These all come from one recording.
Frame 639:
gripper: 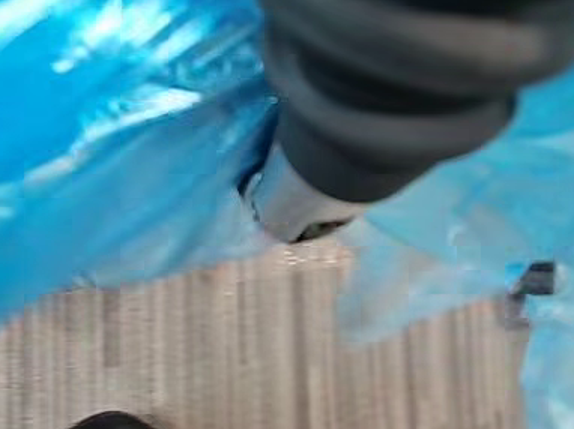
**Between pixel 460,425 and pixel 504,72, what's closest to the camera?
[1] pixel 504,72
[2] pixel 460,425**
[1] pixel 504,72

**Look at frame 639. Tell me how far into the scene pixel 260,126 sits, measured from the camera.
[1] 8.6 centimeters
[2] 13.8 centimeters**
[1] 8.6 centimeters

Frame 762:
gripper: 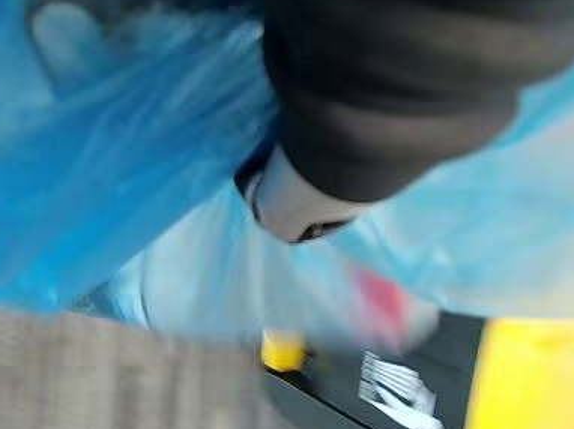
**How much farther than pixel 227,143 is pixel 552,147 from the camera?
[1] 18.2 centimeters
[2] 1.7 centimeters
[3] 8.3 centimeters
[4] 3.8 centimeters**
[4] 3.8 centimeters

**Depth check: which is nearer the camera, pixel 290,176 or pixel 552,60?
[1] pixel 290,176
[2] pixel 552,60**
[2] pixel 552,60

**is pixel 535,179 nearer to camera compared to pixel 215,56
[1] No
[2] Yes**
[1] No

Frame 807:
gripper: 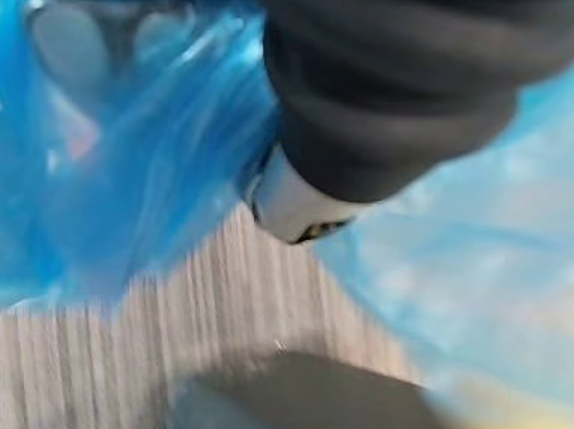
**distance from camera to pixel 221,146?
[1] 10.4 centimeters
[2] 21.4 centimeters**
[1] 10.4 centimeters

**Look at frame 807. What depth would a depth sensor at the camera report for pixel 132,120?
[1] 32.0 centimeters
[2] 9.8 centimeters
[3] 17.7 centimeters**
[2] 9.8 centimeters

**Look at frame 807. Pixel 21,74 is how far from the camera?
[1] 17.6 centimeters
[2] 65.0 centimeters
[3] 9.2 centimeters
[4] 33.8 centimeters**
[3] 9.2 centimeters

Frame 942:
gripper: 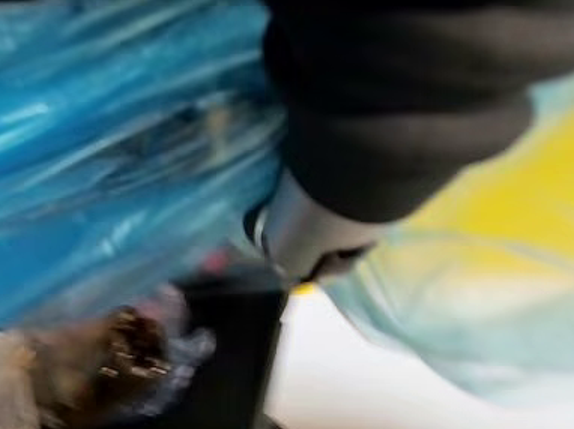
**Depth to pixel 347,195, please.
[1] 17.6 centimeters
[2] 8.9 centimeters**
[2] 8.9 centimeters

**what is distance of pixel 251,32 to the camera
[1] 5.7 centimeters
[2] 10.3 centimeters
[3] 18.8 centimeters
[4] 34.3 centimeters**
[2] 10.3 centimeters

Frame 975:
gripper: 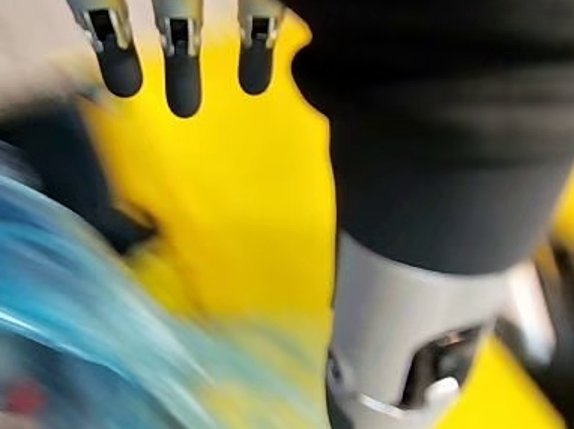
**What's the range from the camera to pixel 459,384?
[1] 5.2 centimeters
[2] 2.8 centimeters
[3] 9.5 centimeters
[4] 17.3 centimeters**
[3] 9.5 centimeters

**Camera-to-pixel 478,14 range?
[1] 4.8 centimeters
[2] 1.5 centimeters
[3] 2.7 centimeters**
[1] 4.8 centimeters

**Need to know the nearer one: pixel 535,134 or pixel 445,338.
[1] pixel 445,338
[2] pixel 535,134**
[2] pixel 535,134

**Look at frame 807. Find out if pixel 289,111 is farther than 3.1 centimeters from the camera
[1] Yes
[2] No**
[1] Yes

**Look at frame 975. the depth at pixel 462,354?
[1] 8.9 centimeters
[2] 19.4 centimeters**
[1] 8.9 centimeters

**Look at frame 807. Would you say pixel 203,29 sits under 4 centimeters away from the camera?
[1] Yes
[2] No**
[2] No

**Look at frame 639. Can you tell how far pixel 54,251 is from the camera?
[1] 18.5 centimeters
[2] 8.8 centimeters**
[2] 8.8 centimeters

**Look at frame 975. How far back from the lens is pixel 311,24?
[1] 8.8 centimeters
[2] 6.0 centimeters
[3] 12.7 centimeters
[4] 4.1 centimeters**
[2] 6.0 centimeters

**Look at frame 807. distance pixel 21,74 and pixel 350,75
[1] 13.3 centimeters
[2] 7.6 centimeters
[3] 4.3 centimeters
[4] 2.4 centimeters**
[2] 7.6 centimeters

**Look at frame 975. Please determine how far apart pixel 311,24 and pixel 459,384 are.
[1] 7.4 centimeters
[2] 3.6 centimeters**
[1] 7.4 centimeters

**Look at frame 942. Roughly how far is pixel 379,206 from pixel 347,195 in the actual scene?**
0.8 centimeters.

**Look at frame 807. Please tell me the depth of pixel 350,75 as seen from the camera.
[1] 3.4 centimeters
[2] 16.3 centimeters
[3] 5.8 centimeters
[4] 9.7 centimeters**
[3] 5.8 centimeters

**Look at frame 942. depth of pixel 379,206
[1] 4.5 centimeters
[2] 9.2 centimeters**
[2] 9.2 centimeters

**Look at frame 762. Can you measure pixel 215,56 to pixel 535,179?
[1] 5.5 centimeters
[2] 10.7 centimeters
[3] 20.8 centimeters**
[2] 10.7 centimeters

